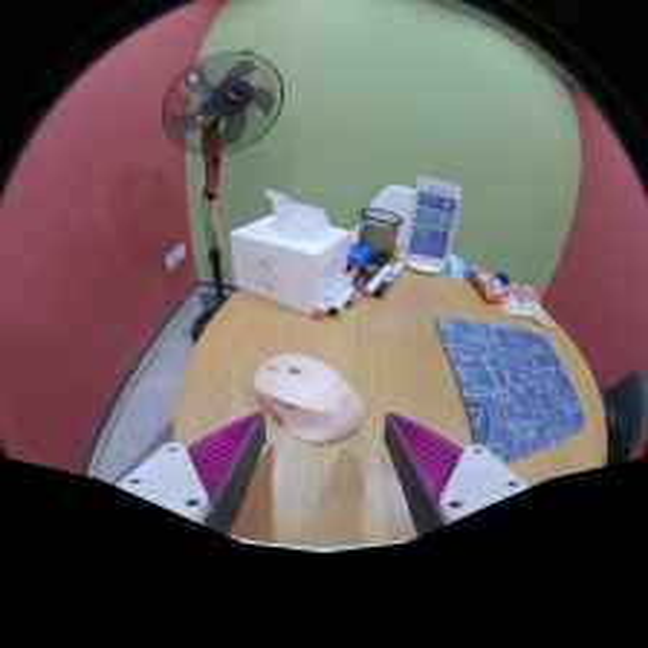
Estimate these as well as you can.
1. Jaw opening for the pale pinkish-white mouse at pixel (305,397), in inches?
The pale pinkish-white mouse at pixel (305,397): about 2.6 in.
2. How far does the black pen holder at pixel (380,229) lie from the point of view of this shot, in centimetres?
Estimated at 44.9 cm.
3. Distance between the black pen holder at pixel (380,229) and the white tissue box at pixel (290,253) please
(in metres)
Approximately 0.224 m.
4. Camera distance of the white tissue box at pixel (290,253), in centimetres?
The camera is 30.7 cm from the white tissue box at pixel (290,253).
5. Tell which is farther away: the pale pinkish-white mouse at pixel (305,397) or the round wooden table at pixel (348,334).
That would be the round wooden table.
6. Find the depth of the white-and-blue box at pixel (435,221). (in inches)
Around 17.5 in.
